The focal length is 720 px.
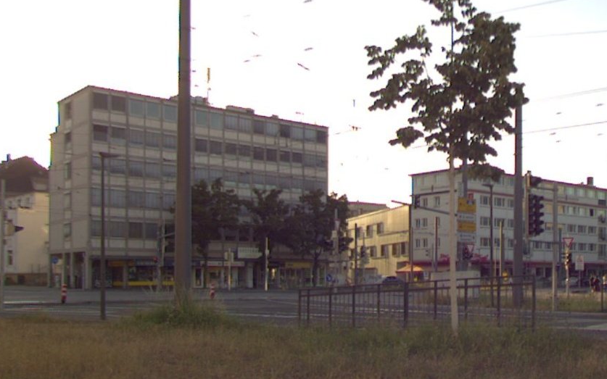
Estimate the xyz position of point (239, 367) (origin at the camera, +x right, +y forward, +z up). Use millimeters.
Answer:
(-913, 10612, -2517)

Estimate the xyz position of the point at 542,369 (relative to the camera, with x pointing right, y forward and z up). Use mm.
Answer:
(2928, 8442, -2144)

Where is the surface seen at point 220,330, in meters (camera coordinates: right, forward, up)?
(-1.81, 16.25, -3.05)

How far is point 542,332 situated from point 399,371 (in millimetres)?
3092

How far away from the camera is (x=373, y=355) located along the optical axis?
1016 centimetres

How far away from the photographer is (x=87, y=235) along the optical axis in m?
74.4

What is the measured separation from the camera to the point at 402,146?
432 inches

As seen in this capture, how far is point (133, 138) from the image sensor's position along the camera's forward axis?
255 ft

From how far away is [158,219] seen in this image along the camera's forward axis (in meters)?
78.6

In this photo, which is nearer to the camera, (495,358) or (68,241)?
(495,358)

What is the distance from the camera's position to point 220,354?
1225 centimetres

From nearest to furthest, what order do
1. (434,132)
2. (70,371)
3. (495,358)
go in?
(495,358) < (70,371) < (434,132)

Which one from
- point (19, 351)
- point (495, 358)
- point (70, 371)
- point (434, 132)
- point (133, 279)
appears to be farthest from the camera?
point (133, 279)

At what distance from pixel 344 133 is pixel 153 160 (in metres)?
59.7

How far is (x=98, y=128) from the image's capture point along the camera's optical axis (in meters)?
76.1

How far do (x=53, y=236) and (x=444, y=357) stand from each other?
7819 centimetres

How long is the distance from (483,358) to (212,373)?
365cm

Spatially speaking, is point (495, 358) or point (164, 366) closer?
point (495, 358)

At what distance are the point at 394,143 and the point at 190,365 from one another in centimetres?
446

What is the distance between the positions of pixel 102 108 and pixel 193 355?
241 feet

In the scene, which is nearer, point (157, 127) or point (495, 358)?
point (495, 358)

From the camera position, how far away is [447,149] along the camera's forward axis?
1115 cm

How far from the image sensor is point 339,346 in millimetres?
11664
